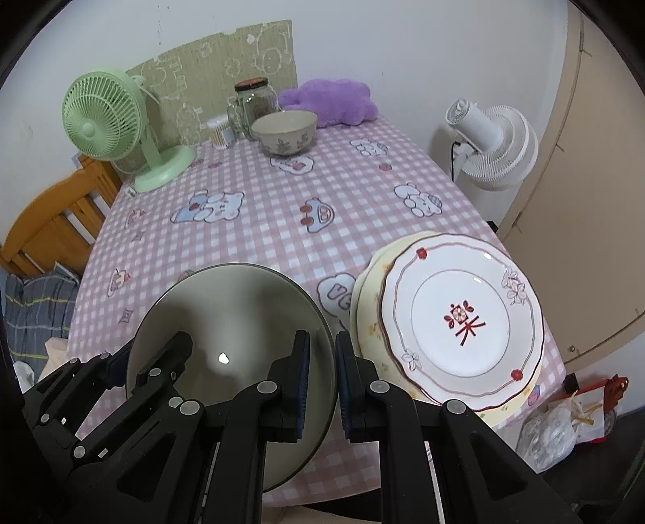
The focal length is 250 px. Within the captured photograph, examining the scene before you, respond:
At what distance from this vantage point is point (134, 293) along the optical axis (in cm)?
28.2

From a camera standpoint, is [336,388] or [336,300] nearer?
[336,388]

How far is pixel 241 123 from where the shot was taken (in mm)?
445

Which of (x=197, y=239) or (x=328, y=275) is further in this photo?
(x=197, y=239)

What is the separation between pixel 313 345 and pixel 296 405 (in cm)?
4.3

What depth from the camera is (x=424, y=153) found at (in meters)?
0.422

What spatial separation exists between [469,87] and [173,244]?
905 mm

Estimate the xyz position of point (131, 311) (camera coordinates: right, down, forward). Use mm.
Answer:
(-259, 49, 266)

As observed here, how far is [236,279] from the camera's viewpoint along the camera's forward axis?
5.36 inches

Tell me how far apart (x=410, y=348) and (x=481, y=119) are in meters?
0.620

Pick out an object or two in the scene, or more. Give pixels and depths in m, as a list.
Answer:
- white fan (496, 149): 0.479 m
- red motif (460, 319): 0.212 m
- cream plate (365, 319): 0.204 m

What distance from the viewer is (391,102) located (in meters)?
0.550

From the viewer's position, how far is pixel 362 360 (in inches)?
3.71

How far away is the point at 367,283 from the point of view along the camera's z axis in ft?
0.732

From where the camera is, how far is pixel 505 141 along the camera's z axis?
0.451 metres

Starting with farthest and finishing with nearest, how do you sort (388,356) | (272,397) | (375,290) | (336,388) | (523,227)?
(523,227) > (375,290) > (388,356) > (336,388) > (272,397)

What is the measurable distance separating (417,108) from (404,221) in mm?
524

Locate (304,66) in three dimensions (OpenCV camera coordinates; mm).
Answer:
(-38, -499, 434)
